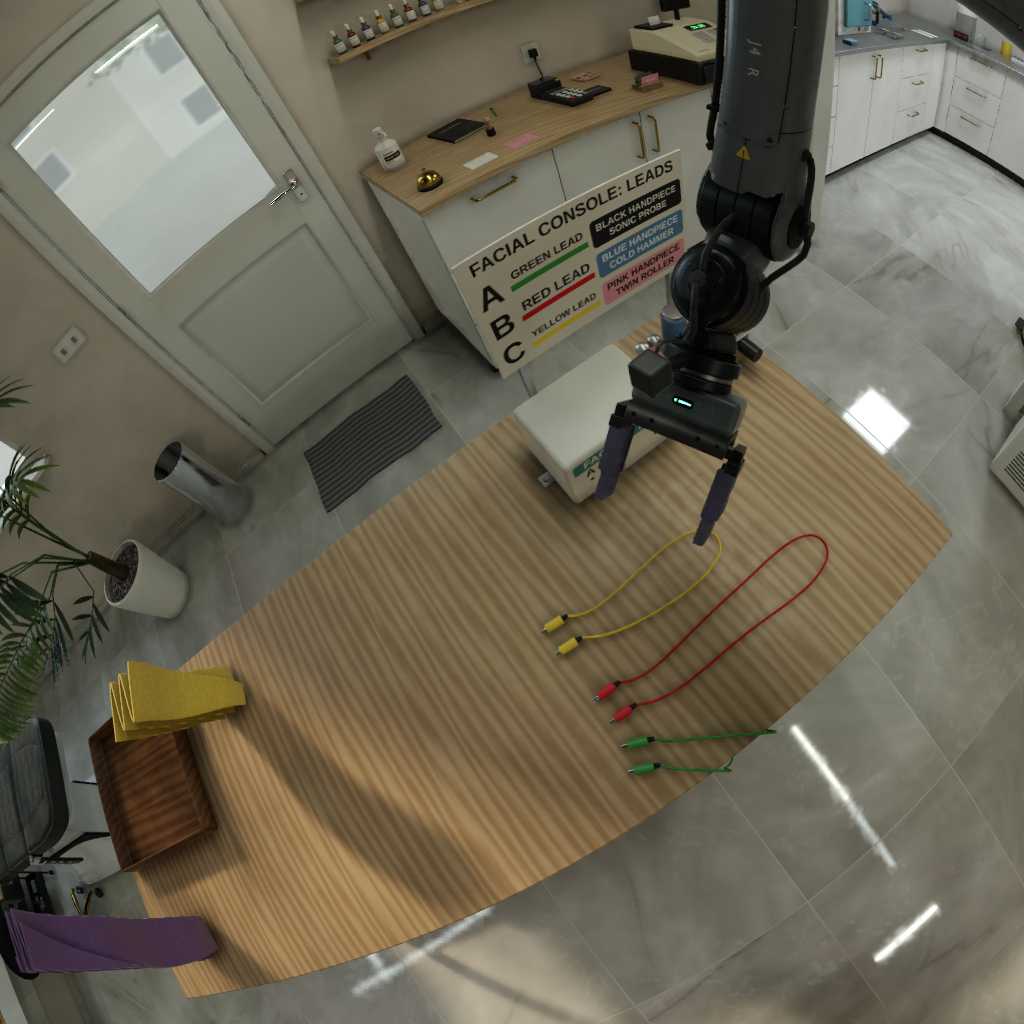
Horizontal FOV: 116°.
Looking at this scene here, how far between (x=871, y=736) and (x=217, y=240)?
280.9cm

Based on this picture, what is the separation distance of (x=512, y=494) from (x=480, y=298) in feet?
1.12

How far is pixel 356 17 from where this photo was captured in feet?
3.58

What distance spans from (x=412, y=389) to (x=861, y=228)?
2536 millimetres

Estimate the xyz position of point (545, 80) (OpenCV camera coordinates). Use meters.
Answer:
(0.129, -1.661, 1.446)

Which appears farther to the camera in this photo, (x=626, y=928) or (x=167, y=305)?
(x=167, y=305)

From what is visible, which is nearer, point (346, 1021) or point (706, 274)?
point (706, 274)

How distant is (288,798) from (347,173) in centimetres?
201.3

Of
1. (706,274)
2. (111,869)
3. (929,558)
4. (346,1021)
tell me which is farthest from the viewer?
(111,869)

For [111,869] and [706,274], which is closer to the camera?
[706,274]

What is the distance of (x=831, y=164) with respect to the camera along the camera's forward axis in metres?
2.02

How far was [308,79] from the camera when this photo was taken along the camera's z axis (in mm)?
1204

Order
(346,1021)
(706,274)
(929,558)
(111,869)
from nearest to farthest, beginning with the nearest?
(706,274)
(929,558)
(346,1021)
(111,869)

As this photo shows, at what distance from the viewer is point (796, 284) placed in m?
1.91

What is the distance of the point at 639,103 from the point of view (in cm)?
131.2

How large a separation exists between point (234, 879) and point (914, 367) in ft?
8.97

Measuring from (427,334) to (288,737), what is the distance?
2.04 meters

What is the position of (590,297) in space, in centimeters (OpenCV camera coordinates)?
(12.9, -35.2, 77.3)

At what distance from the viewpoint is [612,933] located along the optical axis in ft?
3.73

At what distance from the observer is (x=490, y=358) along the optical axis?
1987mm

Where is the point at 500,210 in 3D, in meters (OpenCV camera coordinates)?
(-0.038, -0.996, 1.466)

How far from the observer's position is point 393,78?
1.35 metres

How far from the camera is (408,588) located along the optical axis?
85.0 centimetres
